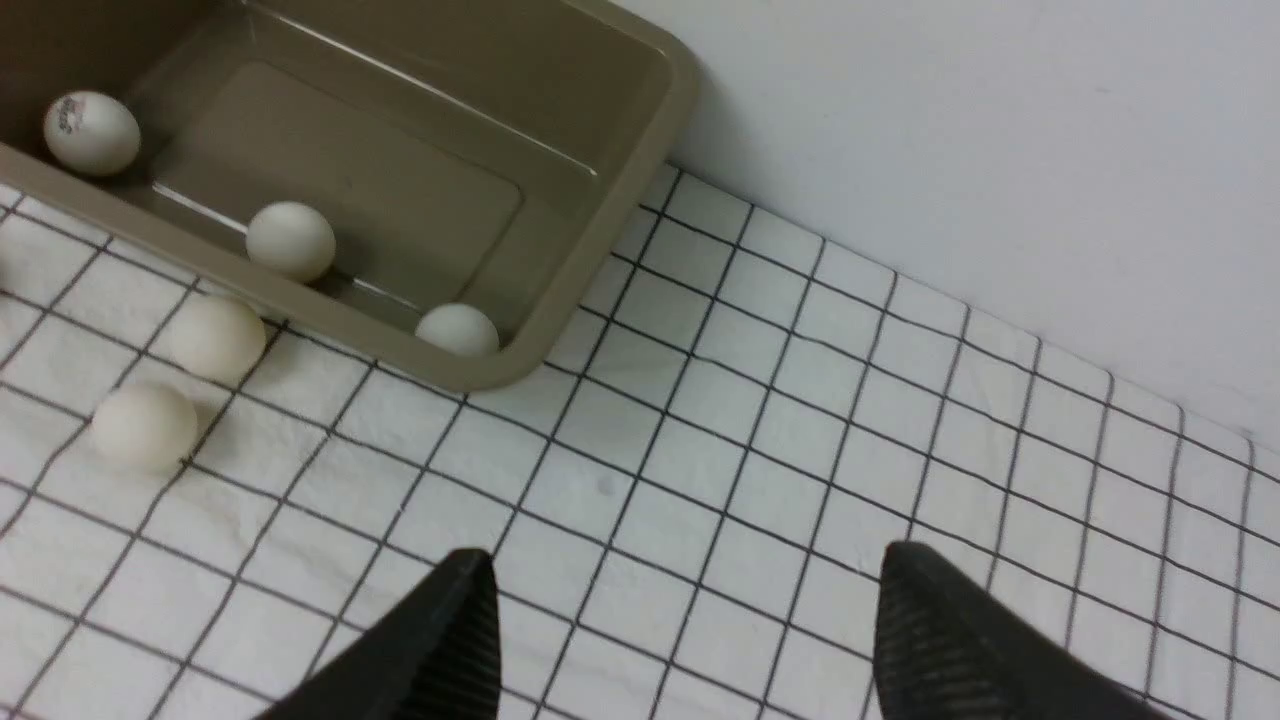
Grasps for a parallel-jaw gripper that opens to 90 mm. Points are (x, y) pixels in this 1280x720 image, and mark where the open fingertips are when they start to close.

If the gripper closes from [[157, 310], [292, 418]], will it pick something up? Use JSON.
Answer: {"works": false, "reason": "misses"}

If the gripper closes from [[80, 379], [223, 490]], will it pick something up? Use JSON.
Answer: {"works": true}

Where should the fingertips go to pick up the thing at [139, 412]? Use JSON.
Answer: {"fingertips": [[72, 398], [231, 469]]}

